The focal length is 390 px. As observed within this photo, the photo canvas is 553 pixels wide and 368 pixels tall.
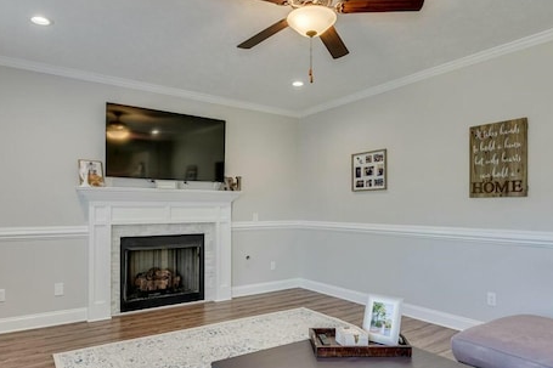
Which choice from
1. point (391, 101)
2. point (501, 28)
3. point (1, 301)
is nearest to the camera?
point (501, 28)

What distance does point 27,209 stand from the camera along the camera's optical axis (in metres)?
3.86

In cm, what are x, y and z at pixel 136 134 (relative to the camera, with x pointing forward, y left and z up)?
(440, 157, 56)

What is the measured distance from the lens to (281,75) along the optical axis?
4.26 meters

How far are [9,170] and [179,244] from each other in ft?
6.22

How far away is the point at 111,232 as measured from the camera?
4.24 metres

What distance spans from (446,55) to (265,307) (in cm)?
328

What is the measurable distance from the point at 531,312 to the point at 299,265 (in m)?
3.10

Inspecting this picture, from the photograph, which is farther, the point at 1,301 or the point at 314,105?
the point at 314,105

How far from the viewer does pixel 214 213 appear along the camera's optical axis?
4958mm

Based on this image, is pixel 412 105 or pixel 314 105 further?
pixel 314 105

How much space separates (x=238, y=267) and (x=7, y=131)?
118 inches

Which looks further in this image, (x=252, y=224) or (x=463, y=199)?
(x=252, y=224)

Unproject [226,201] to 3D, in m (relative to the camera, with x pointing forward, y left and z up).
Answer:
(5.03, 0.64, -0.22)

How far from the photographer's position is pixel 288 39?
3.34 m

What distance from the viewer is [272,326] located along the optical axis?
12.6 ft

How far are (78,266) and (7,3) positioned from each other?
98.6 inches

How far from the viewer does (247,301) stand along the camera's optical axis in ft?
15.8

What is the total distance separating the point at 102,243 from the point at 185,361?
1.83 meters

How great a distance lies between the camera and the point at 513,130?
3393 millimetres

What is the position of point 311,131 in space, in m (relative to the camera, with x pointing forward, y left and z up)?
(5.64, -0.51, 0.75)

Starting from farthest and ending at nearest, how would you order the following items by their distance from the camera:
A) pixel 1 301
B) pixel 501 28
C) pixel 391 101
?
pixel 391 101
pixel 1 301
pixel 501 28

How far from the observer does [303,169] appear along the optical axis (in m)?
5.76
